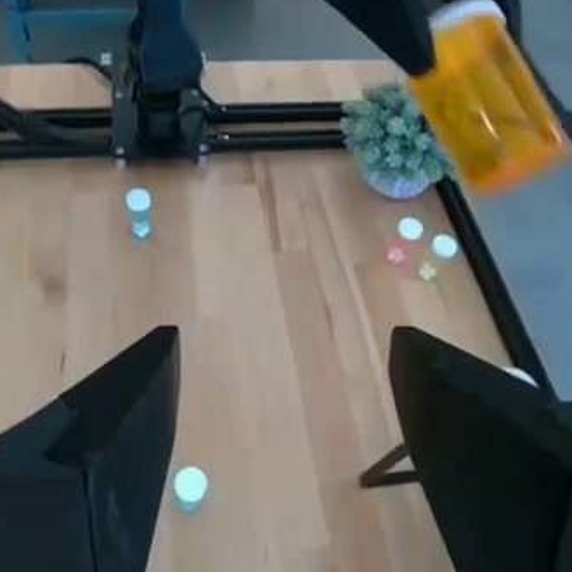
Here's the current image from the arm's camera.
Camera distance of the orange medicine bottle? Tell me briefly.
Approximately 214 millimeters.
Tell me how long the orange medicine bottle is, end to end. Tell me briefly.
Approximately 74 millimeters.
